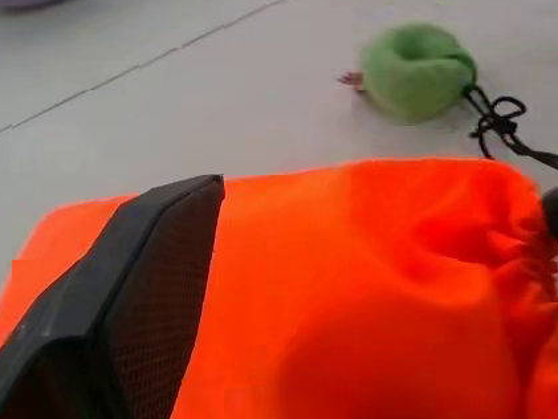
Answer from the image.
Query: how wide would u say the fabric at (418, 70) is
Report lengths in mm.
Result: 49 millimetres
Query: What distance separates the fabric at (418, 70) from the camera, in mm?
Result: 230 millimetres
